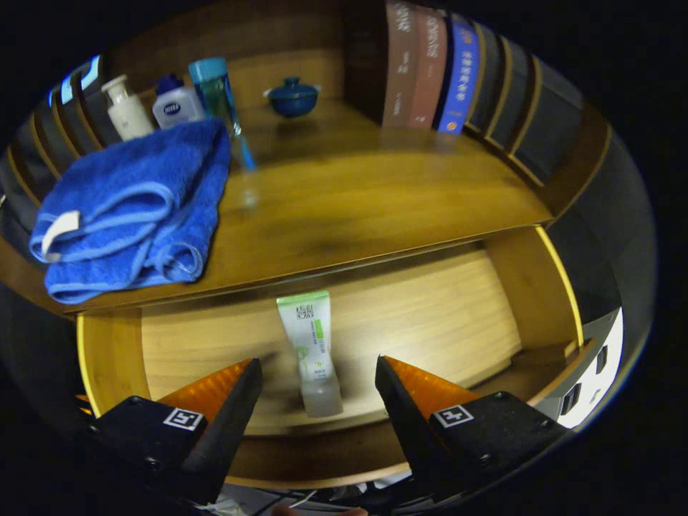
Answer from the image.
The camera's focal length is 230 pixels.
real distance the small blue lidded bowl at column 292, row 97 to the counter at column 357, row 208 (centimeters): 19.5
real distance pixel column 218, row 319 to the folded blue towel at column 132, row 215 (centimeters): 17.2
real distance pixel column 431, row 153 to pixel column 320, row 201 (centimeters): 15.1
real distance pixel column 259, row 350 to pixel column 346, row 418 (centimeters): 12.4
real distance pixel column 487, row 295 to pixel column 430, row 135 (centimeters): 24.2
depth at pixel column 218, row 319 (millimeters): 229
